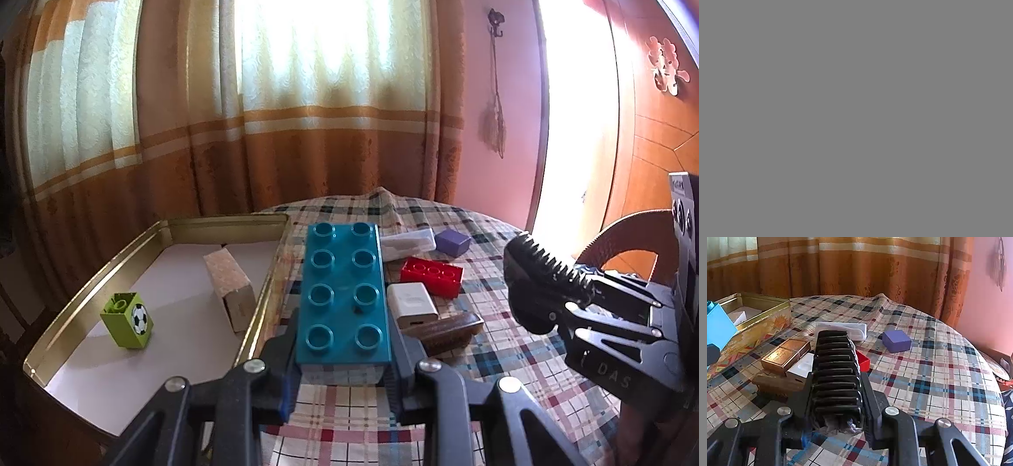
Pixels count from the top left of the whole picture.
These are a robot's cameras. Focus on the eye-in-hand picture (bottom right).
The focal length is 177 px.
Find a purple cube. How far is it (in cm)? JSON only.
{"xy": [896, 341], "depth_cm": 26.5}
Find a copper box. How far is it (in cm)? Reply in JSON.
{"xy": [787, 355], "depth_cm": 24.1}
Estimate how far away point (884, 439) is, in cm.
6.4
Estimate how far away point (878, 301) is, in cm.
44.0
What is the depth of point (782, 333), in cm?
33.7
